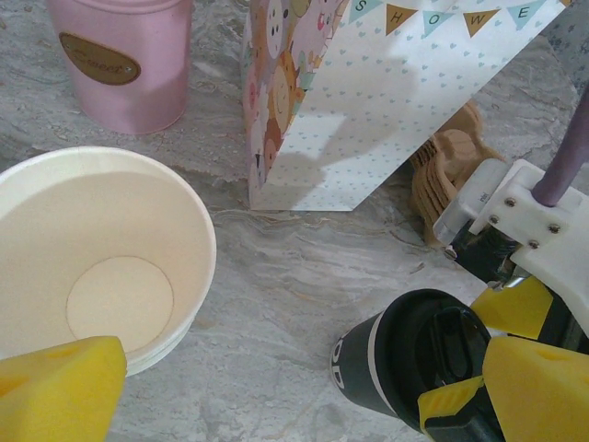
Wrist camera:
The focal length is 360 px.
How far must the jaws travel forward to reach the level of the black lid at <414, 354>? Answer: 9 centimeters
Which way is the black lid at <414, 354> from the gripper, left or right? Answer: Right
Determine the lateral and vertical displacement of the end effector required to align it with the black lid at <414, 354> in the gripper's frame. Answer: Right by 6 centimeters, down by 9 centimeters
